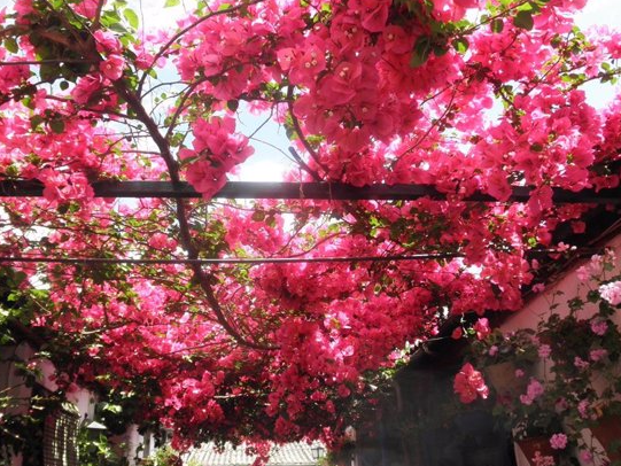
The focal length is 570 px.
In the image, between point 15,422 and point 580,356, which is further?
point 15,422

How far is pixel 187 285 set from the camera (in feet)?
15.1

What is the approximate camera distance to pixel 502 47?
7.81 feet

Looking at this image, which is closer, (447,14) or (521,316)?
(447,14)

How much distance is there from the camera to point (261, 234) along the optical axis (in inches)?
151

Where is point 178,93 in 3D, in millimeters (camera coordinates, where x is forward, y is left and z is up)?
(2580, 598, 630)

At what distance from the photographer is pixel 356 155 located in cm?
260

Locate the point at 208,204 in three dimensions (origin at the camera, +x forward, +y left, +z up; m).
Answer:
(3.54, 0.64, 0.17)

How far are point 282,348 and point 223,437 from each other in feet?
19.2

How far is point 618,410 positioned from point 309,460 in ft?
78.1

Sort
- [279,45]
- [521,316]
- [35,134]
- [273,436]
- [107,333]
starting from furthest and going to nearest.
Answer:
[273,436] > [107,333] > [521,316] > [35,134] > [279,45]

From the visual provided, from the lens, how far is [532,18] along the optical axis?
186 cm

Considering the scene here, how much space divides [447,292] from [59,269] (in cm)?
310

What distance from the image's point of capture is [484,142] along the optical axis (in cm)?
254

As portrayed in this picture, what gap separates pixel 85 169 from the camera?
8.82ft

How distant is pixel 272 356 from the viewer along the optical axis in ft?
20.7

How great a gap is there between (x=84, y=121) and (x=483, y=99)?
6.06ft

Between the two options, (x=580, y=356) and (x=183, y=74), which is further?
(x=580, y=356)

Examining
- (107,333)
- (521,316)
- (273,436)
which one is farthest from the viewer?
(273,436)

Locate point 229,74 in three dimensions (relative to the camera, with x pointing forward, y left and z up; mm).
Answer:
(2085, 298, 579)

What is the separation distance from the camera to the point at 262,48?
207 centimetres

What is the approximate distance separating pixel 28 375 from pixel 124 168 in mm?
2645

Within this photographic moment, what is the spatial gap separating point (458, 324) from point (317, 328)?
149cm
